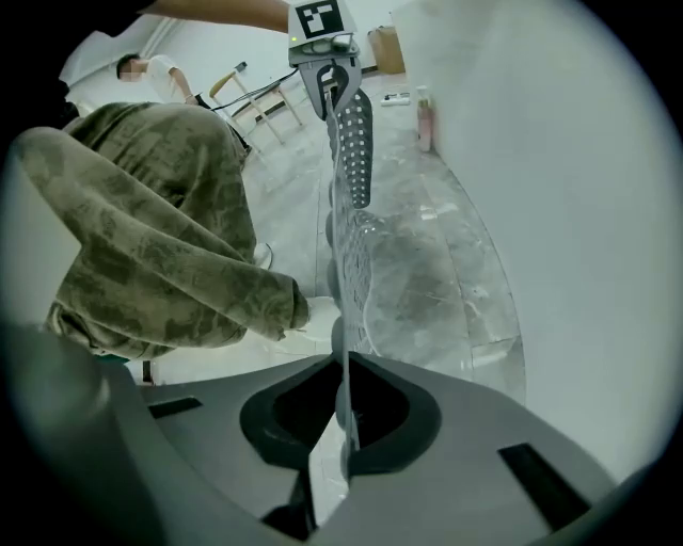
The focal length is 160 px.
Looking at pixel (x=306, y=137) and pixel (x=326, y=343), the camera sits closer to pixel (x=326, y=343).
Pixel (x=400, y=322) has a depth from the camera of 37.0 cm.
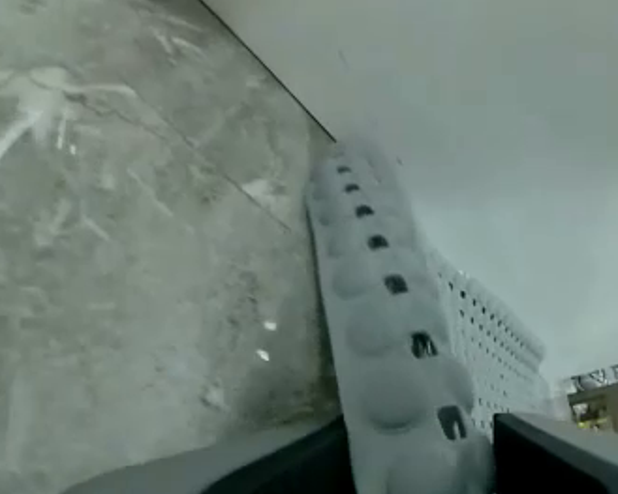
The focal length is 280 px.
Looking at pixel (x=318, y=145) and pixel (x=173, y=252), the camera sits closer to pixel (x=173, y=252).
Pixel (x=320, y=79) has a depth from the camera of 22.8 cm.
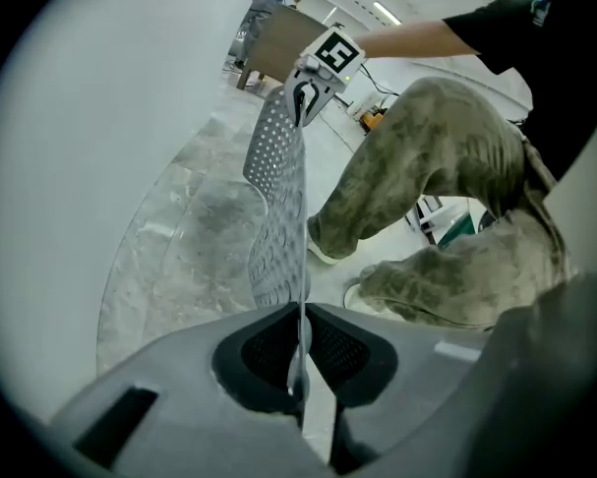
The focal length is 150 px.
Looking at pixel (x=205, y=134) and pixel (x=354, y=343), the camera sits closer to pixel (x=354, y=343).
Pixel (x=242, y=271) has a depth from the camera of 38.8 cm.
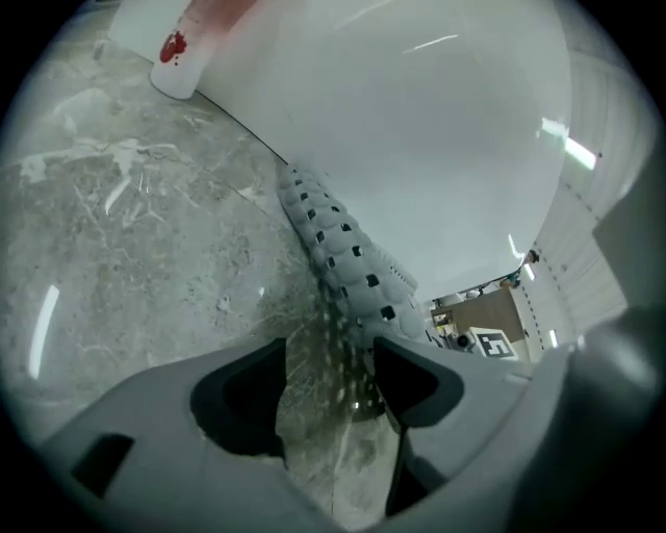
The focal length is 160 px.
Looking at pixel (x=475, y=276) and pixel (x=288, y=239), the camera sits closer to pixel (x=288, y=239).
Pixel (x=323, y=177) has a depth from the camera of 24.5 cm.
